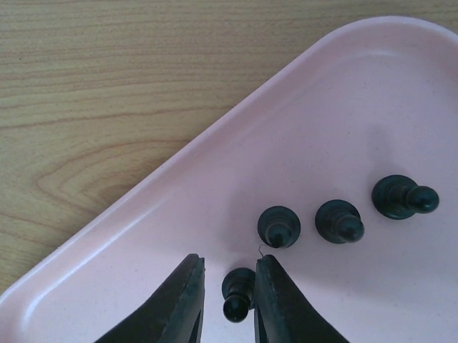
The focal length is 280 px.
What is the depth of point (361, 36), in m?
0.097
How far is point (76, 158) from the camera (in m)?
0.126
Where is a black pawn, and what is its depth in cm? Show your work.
Pixel: (398, 198)
Edges: (395, 218), (413, 181)
Apparent size = √((413 - 395)² + (218 - 181)²) = 41 px
Actual size ≈ 1.4 cm
Depth = focal length × actual size / apparent size = 280 × 1.4 / 41 = 9.6 cm
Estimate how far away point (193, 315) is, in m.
0.077
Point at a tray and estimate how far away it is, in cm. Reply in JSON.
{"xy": [360, 111], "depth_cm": 10.3}
